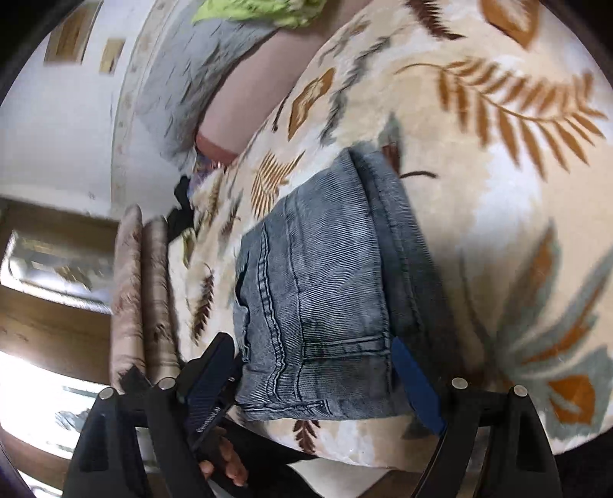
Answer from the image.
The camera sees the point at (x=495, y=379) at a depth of 9.0 centimeters.
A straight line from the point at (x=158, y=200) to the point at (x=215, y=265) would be 102.0 centimeters long.
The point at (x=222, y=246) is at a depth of 51.3 centimeters.
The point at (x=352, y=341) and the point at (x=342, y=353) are 1.1 centimeters apart.
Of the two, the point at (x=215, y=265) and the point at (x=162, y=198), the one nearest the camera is the point at (x=215, y=265).
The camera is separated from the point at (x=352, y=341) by 14.4 centimeters.
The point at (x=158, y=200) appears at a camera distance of 115.7 centimeters.
